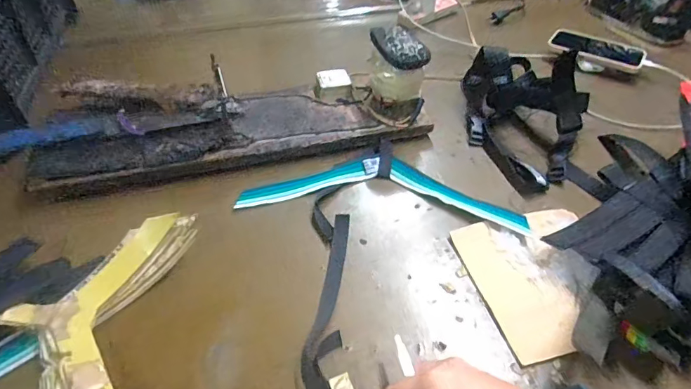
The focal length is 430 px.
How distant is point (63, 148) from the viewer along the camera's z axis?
511mm

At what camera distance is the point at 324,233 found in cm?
48.2

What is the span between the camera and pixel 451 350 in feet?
1.266

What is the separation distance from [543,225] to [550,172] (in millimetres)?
107

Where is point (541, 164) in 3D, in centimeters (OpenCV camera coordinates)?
(26.1, -4.0, 56.7)

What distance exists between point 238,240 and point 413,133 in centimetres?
27.8

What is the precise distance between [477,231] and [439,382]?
0.727ft

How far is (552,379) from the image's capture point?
36.7 cm

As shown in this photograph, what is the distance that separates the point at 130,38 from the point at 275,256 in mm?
687

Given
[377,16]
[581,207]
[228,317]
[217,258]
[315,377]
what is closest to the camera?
[315,377]

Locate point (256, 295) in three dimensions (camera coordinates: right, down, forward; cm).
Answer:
(-8.9, 10.2, 42.8)

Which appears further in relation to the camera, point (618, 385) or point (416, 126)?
point (416, 126)

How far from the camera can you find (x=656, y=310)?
0.364 meters

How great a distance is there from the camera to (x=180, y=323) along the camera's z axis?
40.5cm

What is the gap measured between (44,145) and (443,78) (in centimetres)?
60.0

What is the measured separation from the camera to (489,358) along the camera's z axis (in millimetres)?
380

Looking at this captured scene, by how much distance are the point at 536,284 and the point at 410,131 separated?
0.851 ft

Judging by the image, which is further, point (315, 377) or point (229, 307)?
point (229, 307)

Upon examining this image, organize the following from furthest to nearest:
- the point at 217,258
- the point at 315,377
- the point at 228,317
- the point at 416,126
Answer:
the point at 416,126 → the point at 217,258 → the point at 228,317 → the point at 315,377

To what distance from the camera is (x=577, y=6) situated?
2.925 feet

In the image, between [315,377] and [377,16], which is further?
[377,16]

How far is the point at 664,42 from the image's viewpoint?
80.4cm

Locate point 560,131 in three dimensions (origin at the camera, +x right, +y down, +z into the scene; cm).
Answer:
(28.2, -8.2, 55.9)
